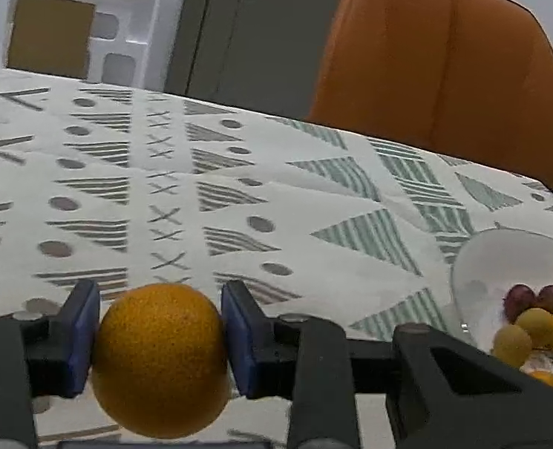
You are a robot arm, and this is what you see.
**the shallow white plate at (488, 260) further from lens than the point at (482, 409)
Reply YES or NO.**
YES

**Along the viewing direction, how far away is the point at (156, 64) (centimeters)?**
164.8 centimeters

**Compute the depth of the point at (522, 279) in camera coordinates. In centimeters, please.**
37.4 centimeters

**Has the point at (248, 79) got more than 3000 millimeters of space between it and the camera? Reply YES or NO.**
NO

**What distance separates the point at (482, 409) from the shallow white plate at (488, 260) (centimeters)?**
30.5 centimeters

